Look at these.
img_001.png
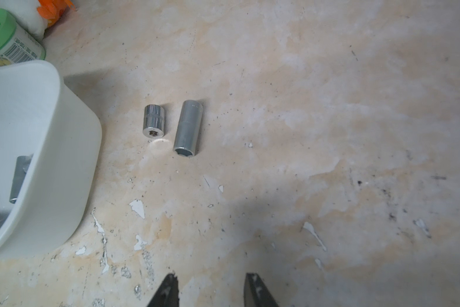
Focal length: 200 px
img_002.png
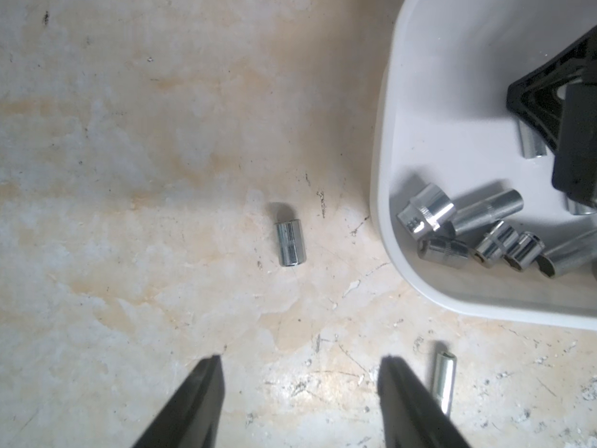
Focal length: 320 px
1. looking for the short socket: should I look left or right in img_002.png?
right
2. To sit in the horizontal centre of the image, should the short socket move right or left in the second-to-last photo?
right
